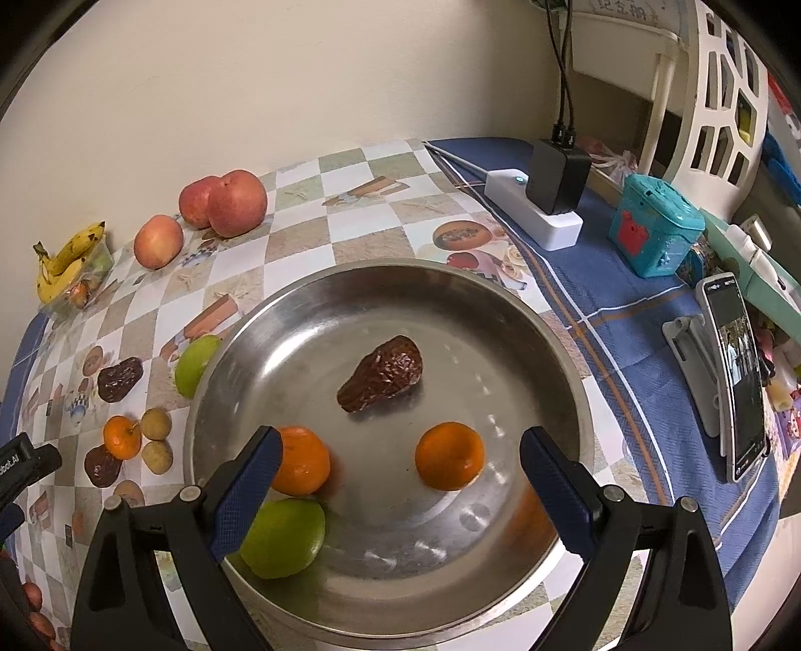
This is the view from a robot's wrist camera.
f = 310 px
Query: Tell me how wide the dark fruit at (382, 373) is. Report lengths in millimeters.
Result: 28 mm
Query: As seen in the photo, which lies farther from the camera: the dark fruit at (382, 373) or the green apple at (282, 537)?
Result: The dark fruit
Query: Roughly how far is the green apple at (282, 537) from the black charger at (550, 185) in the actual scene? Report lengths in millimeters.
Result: 315 mm
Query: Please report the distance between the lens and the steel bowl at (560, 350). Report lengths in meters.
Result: 0.161 m
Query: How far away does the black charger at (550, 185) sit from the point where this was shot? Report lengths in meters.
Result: 0.219 m
